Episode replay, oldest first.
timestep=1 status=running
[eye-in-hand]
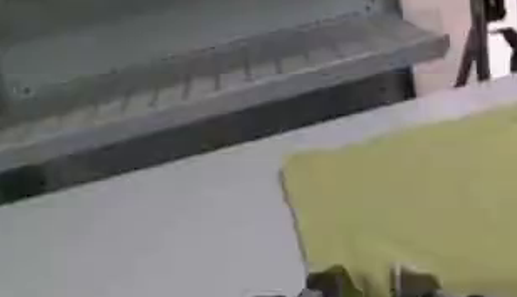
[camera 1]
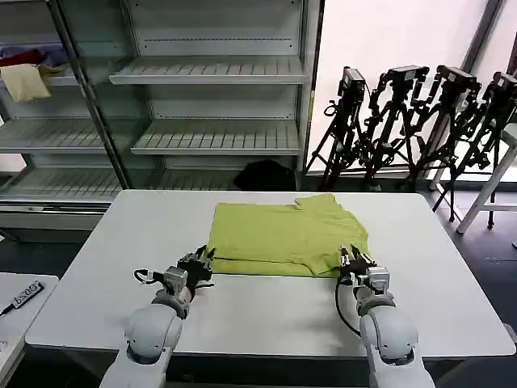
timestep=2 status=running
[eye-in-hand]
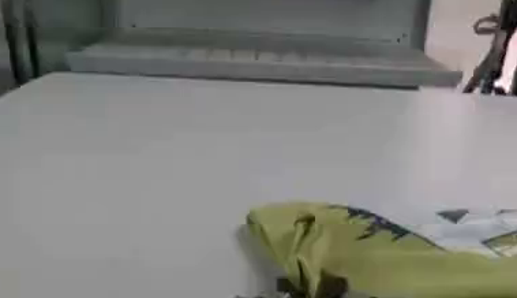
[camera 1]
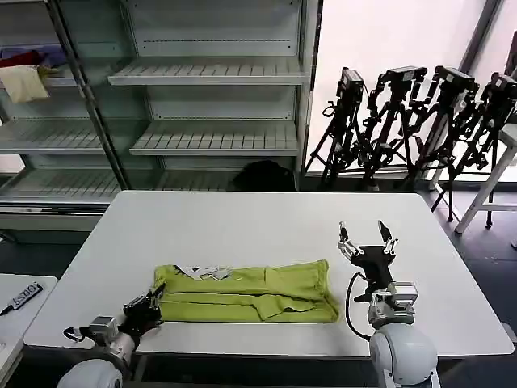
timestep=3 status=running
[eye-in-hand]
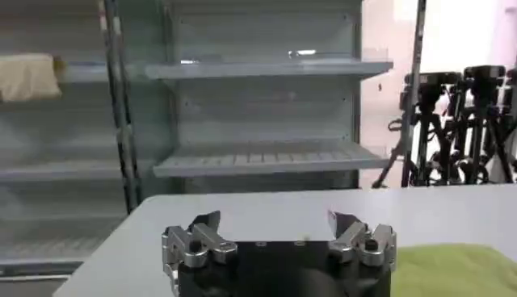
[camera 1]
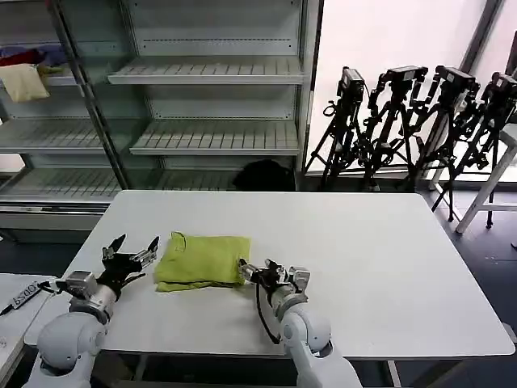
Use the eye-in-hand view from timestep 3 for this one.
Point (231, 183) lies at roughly 136 cm from the camera.
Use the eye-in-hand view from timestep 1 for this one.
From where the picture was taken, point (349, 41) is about 110 cm away.
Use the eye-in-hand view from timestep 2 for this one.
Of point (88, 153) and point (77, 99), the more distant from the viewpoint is point (77, 99).
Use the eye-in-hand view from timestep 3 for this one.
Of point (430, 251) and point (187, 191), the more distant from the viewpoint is point (187, 191).
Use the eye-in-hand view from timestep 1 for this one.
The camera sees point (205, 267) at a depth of 35 cm.
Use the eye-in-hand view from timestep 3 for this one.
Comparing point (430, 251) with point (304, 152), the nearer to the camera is point (430, 251).
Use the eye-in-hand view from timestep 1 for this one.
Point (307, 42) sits 116 cm from the camera.
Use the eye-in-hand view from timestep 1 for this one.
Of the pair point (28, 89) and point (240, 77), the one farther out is point (28, 89).
